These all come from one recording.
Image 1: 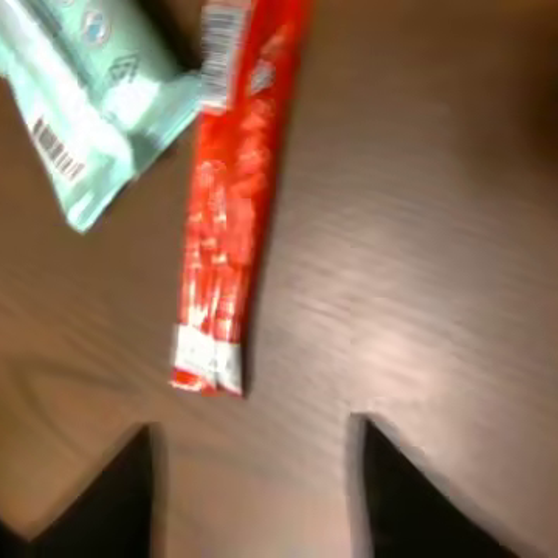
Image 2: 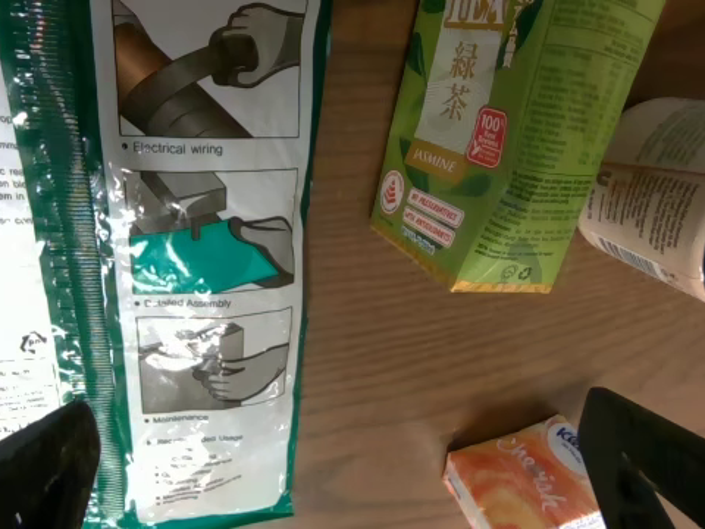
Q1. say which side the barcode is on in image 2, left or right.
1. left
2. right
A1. 2

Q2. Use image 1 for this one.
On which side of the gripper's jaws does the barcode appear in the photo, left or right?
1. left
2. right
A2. 1

